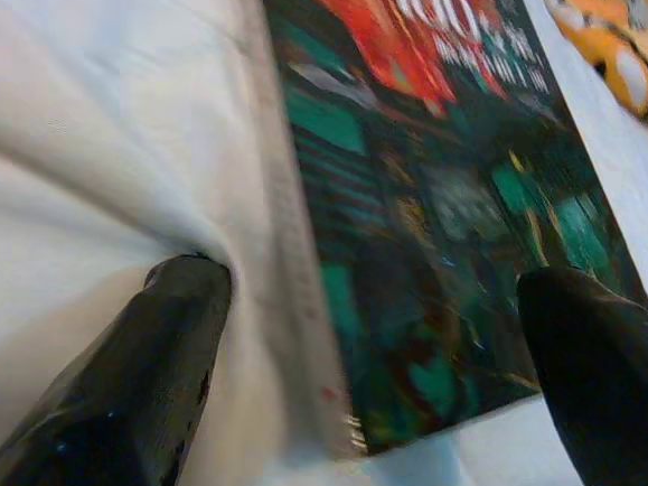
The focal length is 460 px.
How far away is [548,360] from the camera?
8.5cm

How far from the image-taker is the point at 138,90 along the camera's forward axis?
10.7cm

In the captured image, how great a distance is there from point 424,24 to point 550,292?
116 mm

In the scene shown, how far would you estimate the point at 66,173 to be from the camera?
0.282 feet

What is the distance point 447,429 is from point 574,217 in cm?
10.4

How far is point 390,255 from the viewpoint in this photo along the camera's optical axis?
10.9 centimetres

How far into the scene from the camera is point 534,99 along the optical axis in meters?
0.19

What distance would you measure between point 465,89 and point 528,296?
0.301 ft

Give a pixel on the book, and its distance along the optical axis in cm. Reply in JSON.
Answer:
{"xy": [447, 211], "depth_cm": 12.8}

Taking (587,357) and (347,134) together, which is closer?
(587,357)

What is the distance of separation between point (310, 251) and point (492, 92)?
0.374 ft

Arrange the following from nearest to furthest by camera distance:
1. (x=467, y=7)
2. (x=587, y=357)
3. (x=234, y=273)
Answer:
(x=587, y=357) < (x=234, y=273) < (x=467, y=7)

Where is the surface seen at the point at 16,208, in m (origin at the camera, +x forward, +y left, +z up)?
(0.082, 0.054, 0.006)

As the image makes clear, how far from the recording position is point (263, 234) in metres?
0.11

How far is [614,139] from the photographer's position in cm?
24.7

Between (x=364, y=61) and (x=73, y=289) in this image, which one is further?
(x=364, y=61)

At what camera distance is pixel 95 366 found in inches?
2.43

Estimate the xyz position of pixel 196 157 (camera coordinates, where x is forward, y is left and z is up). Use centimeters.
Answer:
(10.7, 3.0, 2.0)
